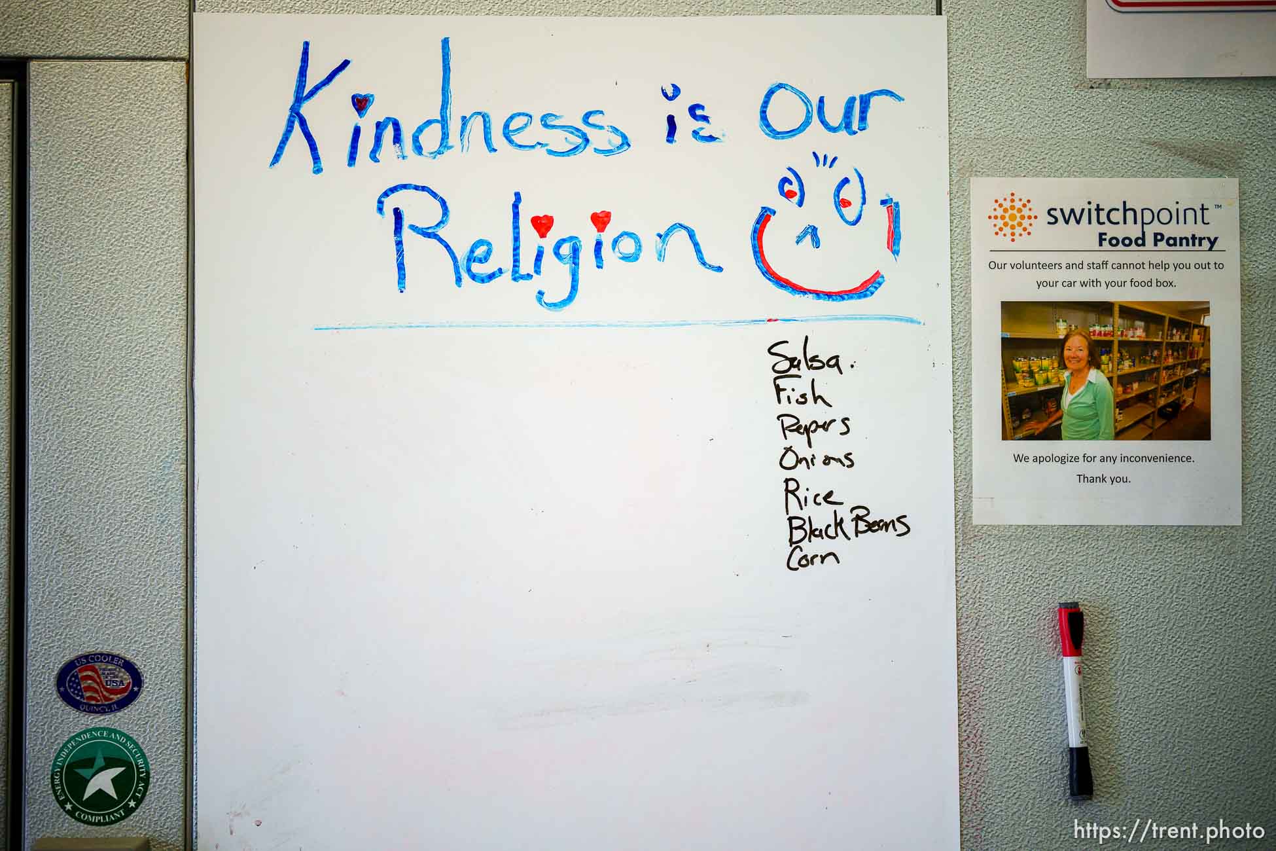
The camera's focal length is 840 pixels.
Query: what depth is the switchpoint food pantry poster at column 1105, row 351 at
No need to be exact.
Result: approximately 27 in
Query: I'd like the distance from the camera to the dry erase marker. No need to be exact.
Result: approximately 26 in
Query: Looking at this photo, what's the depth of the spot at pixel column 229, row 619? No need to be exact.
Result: approximately 26 in
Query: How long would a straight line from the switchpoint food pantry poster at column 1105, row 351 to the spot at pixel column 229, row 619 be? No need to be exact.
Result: approximately 29 in
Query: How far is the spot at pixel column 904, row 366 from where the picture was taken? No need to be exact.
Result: approximately 26 in
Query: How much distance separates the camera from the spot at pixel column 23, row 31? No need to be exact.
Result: approximately 26 in
